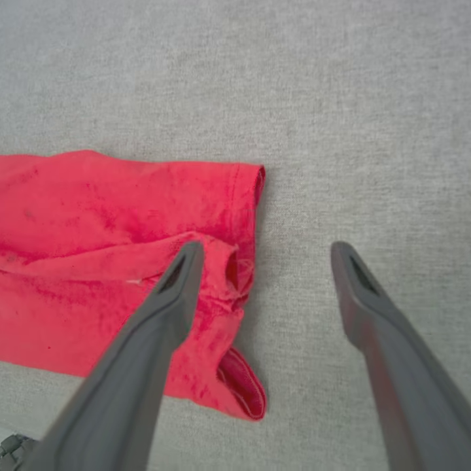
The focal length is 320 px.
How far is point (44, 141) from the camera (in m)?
0.23
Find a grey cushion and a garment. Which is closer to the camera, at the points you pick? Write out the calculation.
Grey cushion: at (459, 126), depth ≈ 15.7 cm
Garment: at (11, 249), depth ≈ 21.5 cm
Comparison: 15.7 < 21.5
Closer to the camera: grey cushion
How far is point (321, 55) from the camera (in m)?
0.18
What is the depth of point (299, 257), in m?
0.17
